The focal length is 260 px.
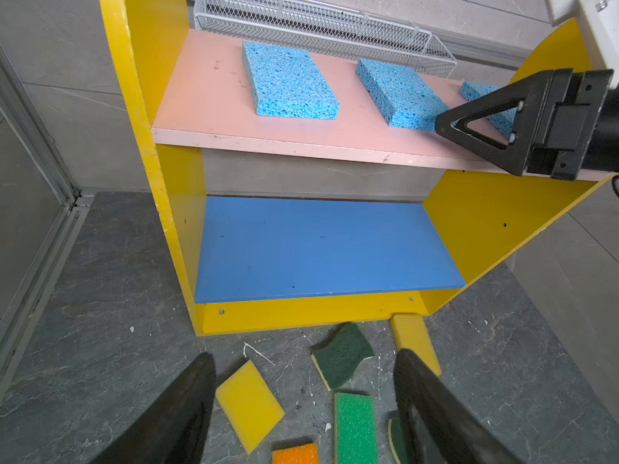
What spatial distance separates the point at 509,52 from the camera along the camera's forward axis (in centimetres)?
57.0

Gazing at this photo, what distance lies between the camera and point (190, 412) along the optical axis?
0.077m

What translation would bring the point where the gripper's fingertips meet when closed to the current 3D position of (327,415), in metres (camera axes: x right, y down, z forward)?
(0.032, 0.247, 0.365)

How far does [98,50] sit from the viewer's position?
1.462ft

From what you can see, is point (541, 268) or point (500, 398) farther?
point (541, 268)

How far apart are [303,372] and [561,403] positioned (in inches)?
21.70

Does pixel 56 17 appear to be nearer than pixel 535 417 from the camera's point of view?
Yes

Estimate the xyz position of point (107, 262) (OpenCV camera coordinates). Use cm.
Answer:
(-41.7, 5.8, 53.2)

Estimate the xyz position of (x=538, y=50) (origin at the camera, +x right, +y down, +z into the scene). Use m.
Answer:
(0.341, -0.253, 0.379)

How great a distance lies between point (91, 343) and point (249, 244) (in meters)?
0.311

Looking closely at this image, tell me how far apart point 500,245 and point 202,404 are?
505mm

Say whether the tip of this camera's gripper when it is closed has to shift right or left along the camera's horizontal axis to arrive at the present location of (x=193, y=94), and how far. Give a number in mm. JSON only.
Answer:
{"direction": "left", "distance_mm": 98}

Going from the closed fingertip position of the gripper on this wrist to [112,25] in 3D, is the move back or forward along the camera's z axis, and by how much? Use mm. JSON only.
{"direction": "forward", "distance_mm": 40}

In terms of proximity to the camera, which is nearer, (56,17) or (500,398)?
(56,17)

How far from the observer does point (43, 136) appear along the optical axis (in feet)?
1.721

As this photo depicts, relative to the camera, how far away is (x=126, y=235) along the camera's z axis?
22.65 inches

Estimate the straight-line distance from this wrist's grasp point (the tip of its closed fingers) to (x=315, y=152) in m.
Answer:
0.164

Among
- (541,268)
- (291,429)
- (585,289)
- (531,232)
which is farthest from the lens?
(541,268)

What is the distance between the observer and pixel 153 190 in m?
0.220

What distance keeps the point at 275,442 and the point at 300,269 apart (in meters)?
0.257

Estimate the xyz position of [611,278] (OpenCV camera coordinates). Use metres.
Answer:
(0.691, 0.100, 0.608)

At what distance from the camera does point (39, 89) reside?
475mm

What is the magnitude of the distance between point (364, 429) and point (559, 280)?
25.90 inches

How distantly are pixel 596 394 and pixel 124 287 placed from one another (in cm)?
102.8

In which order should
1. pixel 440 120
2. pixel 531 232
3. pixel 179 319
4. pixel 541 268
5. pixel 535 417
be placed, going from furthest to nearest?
pixel 541 268 → pixel 535 417 → pixel 179 319 → pixel 531 232 → pixel 440 120

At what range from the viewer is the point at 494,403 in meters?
0.535

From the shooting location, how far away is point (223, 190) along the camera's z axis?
2.382ft
